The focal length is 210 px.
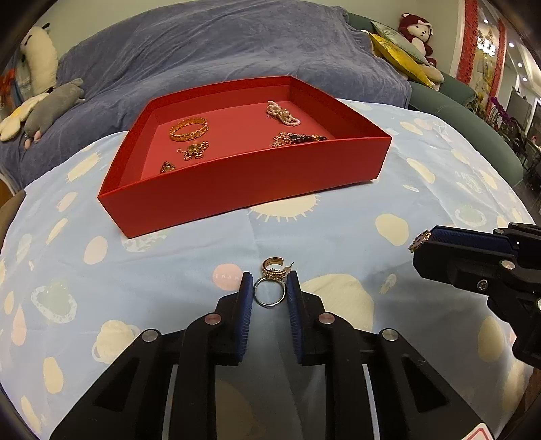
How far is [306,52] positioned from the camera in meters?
0.807

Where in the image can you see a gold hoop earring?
[273,268]

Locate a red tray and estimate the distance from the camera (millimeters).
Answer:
(243, 184), 147 millimeters

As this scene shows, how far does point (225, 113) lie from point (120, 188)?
9.33 inches

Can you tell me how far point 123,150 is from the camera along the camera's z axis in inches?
6.13

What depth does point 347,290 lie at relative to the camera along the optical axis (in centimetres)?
12.4

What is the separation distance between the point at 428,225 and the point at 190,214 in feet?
0.694

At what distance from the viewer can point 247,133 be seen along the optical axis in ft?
0.806

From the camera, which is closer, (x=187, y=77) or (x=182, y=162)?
(x=182, y=162)

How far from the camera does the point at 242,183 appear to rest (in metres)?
0.145

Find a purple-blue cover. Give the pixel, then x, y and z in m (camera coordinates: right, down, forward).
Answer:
(220, 54), at (-0.255, -0.857, 0.754)

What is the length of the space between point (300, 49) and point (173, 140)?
3.427 ft

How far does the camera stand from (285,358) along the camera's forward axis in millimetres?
98

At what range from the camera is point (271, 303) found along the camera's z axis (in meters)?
0.118

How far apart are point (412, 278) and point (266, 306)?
10.8 cm

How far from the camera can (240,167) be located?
13.3cm

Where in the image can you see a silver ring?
(268, 294)

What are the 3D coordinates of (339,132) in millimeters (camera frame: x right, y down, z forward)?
(82, -114, 224)

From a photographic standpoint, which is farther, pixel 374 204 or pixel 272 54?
pixel 272 54

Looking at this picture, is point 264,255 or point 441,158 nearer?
point 264,255

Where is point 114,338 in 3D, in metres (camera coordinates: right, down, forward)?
(-0.103, 0.073, 0.093)
